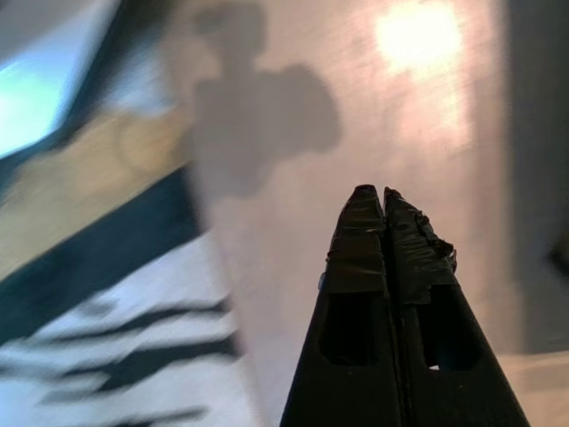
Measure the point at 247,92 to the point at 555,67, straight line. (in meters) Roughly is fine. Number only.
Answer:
0.36
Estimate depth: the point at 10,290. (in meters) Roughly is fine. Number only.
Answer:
0.72
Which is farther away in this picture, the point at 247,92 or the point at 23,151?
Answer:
point at 247,92
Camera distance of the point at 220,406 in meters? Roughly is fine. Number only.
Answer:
0.75
